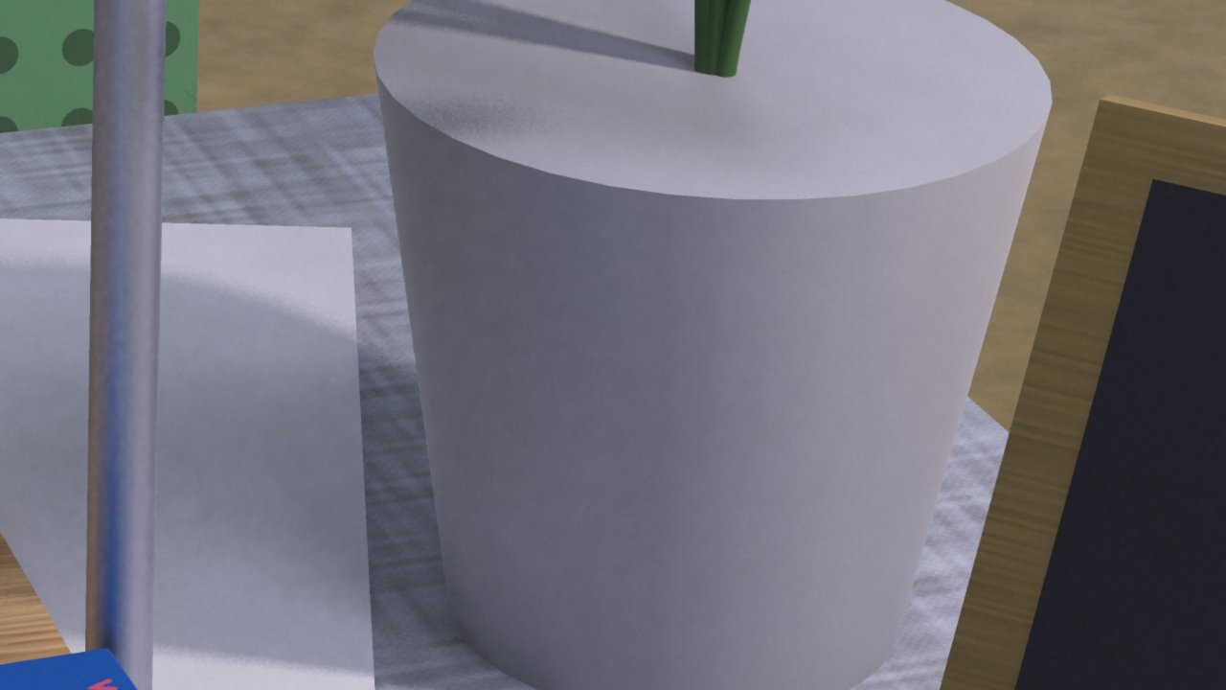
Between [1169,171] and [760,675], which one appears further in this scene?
[760,675]

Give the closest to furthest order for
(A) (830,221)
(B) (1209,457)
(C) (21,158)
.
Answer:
(B) (1209,457) → (A) (830,221) → (C) (21,158)

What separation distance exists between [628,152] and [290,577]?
122 millimetres

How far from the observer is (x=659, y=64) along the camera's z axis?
791 millimetres

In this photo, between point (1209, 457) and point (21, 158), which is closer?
point (1209, 457)

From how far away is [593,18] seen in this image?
80.9cm

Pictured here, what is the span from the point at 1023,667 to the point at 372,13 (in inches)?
116.43

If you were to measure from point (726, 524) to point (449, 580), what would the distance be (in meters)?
0.065

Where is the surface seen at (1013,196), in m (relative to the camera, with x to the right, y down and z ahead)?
(0.067, -0.025, 0.776)

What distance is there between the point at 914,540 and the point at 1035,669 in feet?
0.841

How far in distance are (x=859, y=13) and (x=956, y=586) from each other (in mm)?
108

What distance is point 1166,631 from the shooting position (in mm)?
544

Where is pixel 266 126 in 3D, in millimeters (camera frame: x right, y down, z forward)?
(-76, -48, 1031)

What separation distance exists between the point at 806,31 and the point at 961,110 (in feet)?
0.137

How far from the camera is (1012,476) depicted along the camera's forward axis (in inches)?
21.81

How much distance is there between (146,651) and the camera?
753 millimetres

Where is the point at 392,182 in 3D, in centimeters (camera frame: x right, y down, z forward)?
(-3.7, -2.7, 78.8)

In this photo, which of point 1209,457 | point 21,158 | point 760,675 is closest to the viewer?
point 1209,457

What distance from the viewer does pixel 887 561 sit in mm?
799

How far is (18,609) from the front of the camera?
2.622 ft

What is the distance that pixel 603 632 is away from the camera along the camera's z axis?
2.591ft

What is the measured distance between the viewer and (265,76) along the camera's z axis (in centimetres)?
335.6

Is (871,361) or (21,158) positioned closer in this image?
(871,361)
